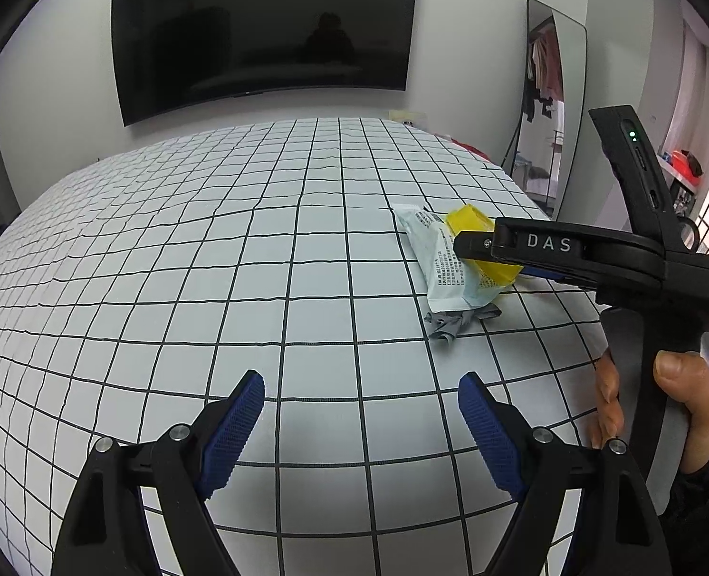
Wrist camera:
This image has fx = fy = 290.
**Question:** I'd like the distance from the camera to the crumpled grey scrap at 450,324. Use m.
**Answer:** 0.181 m, roughly.

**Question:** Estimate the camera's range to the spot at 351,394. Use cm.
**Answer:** Around 15.9 cm.

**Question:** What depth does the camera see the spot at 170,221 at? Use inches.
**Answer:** About 11.0 in.

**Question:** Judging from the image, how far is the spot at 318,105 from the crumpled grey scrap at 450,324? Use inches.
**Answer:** About 52.2 in.

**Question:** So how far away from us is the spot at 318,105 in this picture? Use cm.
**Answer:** The depth is 115.4 cm.

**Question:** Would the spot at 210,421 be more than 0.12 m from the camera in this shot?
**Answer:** No

